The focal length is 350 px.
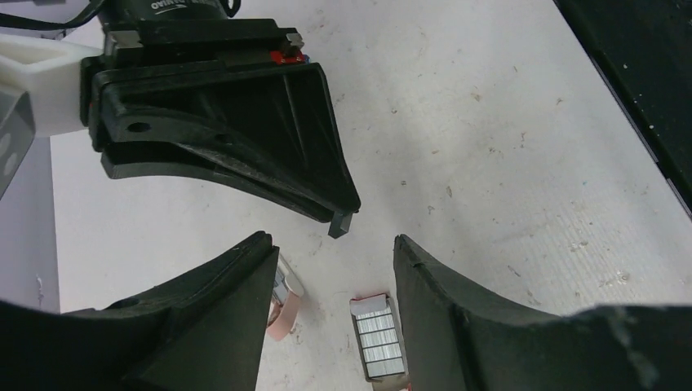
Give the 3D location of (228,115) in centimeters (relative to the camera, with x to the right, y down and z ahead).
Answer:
(-5.1, -3.7, 15.5)

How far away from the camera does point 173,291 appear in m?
0.083

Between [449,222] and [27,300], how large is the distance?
22.77 inches

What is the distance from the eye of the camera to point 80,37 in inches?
23.19

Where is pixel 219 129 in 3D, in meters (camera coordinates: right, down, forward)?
(-0.052, -0.030, 0.147)

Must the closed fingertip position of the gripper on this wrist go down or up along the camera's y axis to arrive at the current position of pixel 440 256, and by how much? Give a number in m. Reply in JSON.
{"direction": "down", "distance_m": 0.035}

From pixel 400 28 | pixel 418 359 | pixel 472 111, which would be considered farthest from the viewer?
pixel 400 28

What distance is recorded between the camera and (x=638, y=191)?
0.281 metres

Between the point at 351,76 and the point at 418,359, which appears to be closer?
the point at 418,359

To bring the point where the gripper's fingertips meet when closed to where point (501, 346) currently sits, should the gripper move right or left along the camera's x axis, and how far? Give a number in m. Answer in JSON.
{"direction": "right", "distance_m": 0.026}

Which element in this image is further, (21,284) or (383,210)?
(21,284)

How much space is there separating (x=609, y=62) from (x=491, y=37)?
0.104 meters

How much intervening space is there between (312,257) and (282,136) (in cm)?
21.8

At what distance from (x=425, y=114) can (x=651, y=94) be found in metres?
0.185

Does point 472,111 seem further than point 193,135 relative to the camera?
Yes

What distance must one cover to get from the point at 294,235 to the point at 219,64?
0.251 meters

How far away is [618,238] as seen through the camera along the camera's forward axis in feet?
0.920

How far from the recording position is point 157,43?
13.3 cm

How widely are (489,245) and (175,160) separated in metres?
0.262

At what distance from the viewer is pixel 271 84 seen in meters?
0.169

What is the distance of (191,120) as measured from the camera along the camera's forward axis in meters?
0.138

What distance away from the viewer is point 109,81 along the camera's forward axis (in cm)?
12.3

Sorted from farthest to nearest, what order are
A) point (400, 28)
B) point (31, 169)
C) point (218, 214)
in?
point (31, 169) → point (218, 214) → point (400, 28)

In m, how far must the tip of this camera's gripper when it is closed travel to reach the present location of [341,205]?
0.040

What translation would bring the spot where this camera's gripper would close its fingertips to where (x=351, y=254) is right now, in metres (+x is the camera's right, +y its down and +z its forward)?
(0.013, 0.038, 0.207)

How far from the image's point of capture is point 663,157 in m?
0.280

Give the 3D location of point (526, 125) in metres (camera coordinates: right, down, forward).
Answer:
(0.167, -0.068, 0.320)
